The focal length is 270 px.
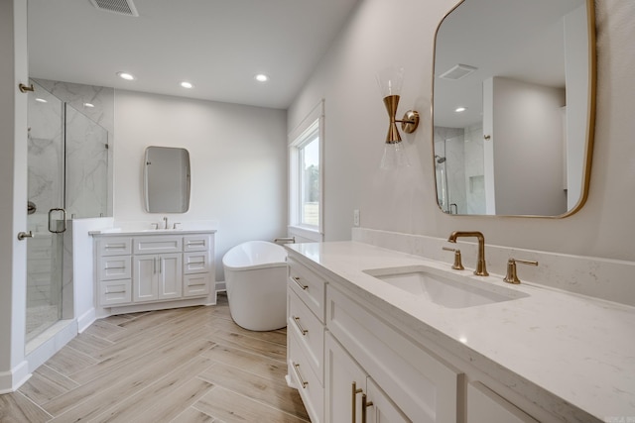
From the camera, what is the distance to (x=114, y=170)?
3307 millimetres

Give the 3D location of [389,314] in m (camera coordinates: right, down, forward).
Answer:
(0.18, 0.26, 0.66)

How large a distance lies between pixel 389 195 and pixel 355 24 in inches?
52.9

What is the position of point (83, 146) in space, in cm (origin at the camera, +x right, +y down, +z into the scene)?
(-249, -70, 285)

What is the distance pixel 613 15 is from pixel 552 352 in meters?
0.86

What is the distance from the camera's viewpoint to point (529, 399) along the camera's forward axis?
1.18ft

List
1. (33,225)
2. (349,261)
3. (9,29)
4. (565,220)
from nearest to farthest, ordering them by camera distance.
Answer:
(565,220), (349,261), (9,29), (33,225)

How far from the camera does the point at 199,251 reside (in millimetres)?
3172

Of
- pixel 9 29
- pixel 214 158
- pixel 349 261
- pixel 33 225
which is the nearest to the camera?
pixel 349 261

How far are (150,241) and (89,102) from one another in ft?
6.07

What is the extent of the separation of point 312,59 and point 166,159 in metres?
2.25

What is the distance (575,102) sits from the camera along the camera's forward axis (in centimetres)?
75

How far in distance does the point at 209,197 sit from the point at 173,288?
1259mm

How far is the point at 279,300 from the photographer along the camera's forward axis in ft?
8.26

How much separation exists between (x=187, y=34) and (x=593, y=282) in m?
2.97

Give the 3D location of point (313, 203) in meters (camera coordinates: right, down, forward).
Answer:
(-0.06, -0.10, 3.45)

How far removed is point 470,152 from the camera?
109 cm

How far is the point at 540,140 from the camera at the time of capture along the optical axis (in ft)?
2.79

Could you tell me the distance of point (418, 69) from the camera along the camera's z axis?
1.34 meters

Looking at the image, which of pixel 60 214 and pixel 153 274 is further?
pixel 153 274

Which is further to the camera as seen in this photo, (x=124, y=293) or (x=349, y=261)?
(x=124, y=293)

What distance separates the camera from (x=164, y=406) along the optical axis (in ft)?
5.06

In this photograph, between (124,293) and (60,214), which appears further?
(124,293)
